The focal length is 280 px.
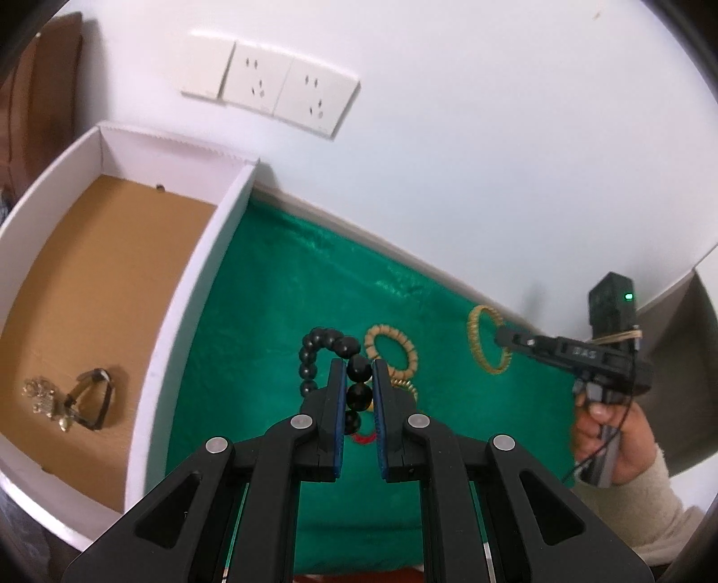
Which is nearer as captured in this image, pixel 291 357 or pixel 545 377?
pixel 291 357

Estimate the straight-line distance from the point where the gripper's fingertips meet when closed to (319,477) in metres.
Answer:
0.068

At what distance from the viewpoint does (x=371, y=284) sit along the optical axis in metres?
0.452

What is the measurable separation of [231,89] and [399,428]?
40.1cm

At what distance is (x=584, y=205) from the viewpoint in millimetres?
327

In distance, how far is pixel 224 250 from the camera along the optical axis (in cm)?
33.9

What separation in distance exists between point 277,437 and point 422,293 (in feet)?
1.429

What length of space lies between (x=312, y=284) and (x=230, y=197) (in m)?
0.174

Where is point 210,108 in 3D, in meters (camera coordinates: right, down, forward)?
(-0.205, -0.266, 0.281)

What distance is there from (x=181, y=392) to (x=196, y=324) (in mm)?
80

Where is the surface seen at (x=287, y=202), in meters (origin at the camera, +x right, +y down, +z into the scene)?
(-0.106, -0.146, 0.401)

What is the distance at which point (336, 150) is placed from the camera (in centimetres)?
33.9

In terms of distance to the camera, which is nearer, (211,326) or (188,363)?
(188,363)

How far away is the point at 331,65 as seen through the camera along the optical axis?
24.0 cm

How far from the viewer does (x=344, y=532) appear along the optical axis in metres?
0.239

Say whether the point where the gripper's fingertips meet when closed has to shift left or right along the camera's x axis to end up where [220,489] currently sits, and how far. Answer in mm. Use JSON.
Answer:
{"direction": "left", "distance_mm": 33}

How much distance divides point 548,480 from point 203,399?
306 mm

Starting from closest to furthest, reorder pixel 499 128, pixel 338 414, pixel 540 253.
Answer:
pixel 338 414
pixel 499 128
pixel 540 253

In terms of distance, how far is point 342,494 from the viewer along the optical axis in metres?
0.266

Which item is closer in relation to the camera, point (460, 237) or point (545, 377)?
point (460, 237)

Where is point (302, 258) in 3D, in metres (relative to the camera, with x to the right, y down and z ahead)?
(-0.082, -0.060, 0.415)

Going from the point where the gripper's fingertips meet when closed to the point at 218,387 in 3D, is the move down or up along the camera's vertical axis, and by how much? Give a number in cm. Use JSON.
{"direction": "down", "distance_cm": 6.5}

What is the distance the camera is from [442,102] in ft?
0.869

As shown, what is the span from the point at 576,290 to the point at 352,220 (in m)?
0.523

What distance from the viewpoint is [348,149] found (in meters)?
0.335

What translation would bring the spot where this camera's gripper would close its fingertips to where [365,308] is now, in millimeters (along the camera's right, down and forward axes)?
(15, -17, 295)

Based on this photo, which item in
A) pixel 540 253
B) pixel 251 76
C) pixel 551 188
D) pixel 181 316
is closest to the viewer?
pixel 181 316
